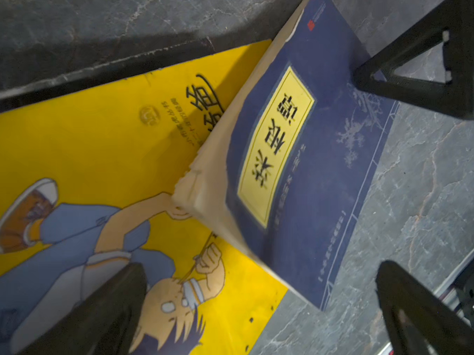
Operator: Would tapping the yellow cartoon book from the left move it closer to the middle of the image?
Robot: yes
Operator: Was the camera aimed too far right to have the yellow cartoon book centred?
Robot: yes
